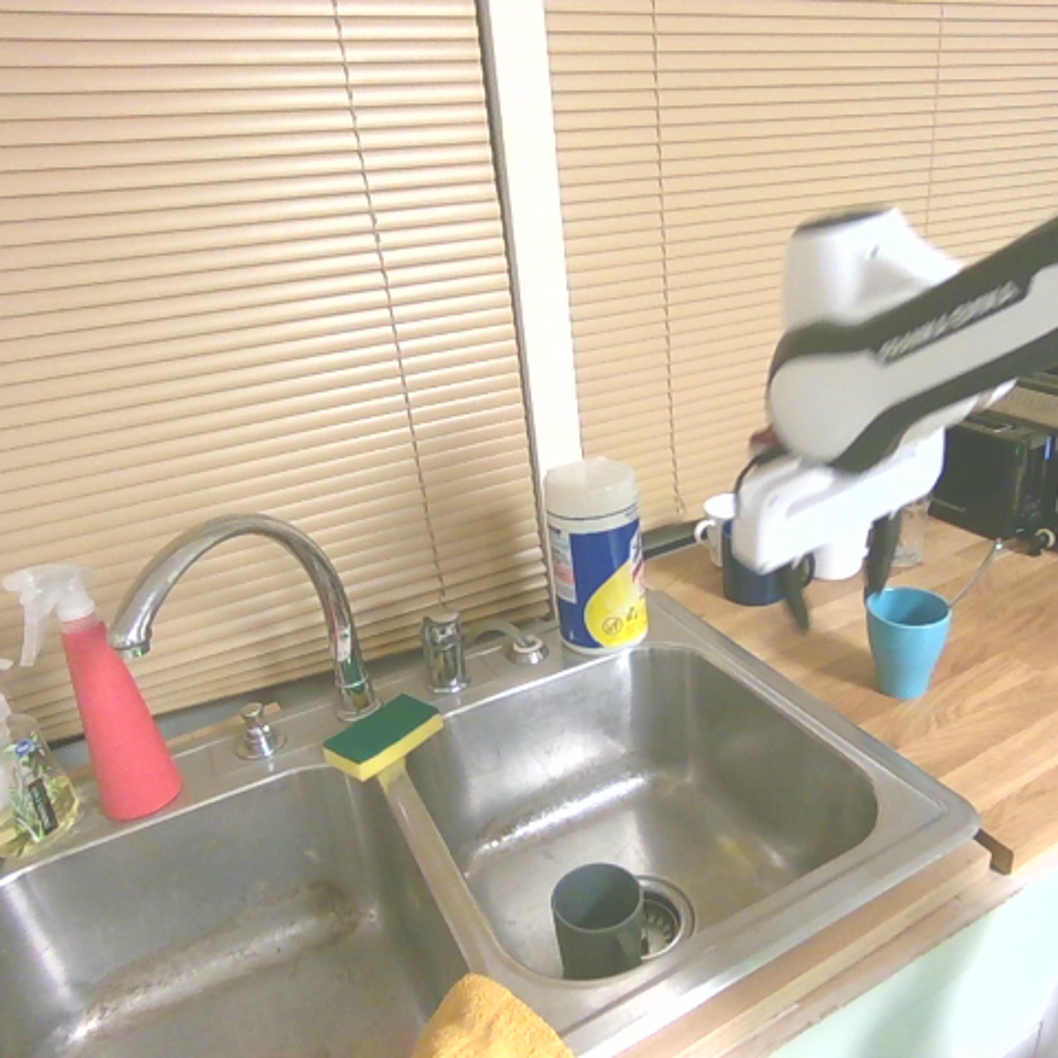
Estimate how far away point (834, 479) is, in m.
0.702
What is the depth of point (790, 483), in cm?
67.5
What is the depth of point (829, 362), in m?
0.513
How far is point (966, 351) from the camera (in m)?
0.450
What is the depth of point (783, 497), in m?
0.678
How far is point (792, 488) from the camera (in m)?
0.679
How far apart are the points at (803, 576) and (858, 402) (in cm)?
25.8
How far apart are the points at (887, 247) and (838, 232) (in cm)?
3.4
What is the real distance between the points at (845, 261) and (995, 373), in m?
0.185
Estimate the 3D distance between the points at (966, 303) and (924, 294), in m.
0.027
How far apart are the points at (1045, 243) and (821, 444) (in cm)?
17.3
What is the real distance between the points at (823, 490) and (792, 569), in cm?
7.5
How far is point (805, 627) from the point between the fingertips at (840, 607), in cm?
4.8
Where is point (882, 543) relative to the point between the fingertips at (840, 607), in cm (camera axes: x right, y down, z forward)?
3.2, -5.8, -2.1
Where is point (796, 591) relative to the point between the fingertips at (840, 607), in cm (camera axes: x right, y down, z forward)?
-5.0, -1.8, -5.0
